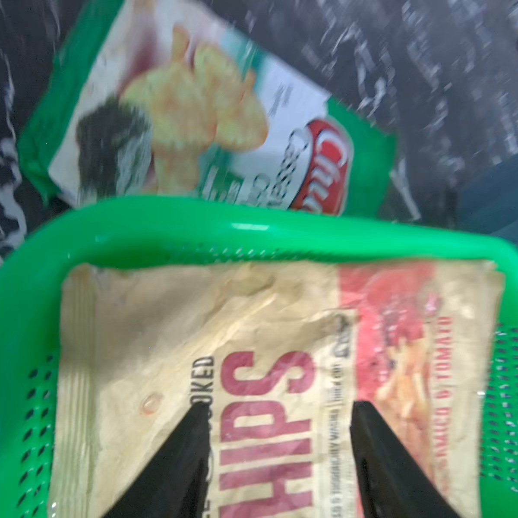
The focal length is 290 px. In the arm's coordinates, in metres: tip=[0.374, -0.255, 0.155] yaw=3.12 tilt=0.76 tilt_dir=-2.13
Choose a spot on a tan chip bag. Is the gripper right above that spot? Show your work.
Tan chip bag: at (269, 340)
Where the gripper would land: (229, 373)
Error right in the picture ≈ 0.022 m
Error up in the picture ≈ 0.015 m
Picture right, in the arm's axes = (cos(yaw), sin(yaw)) = (cos(3.12), sin(3.12)) = (-1.000, 0.022)
Picture up, in the arm's axes = (-sin(yaw), cos(yaw)) = (-0.022, -1.000)
Move = error right * picture right + error up * picture up = 0.022 * (-1.000, 0.022) + 0.015 * (-0.022, -1.000) = (-0.022, -0.015) m
Target = tip + move = (0.374, -0.255) + (-0.022, -0.015) = (0.352, -0.270) m
Length of the move = sqrt((-0.022)^2 + (-0.015)^2) = 0.027 m
Lined up (within 0.02 m)? 0.027 >= 0.02, so no
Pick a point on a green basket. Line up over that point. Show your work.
Green basket: at (128, 232)
Where the gripper would land: (229, 373)
Error right in the picture ≈ -0.052 m
Error up in the picture ≈ 0.064 m
Picture right, in the arm's axes = (cos(yaw), sin(yaw)) = (cos(3.12), sin(3.12)) = (-1.000, 0.022)
Picture up, in the arm's axes = (-sin(yaw), cos(yaw)) = (-0.022, -1.000)
Move = error right * picture right + error up * picture up = -0.052 * (-1.000, 0.022) + 0.064 * (-0.022, -1.000) = (0.051, -0.065) m
Target = tip + move = (0.374, -0.255) + (0.051, -0.065) = (0.425, -0.320) m
Length of the move = sqrt(0.051^2 + (-0.065)^2) = 0.083 m
Lined up to begin with (within 0.02 m)? 0.083 >= 0.02, so no
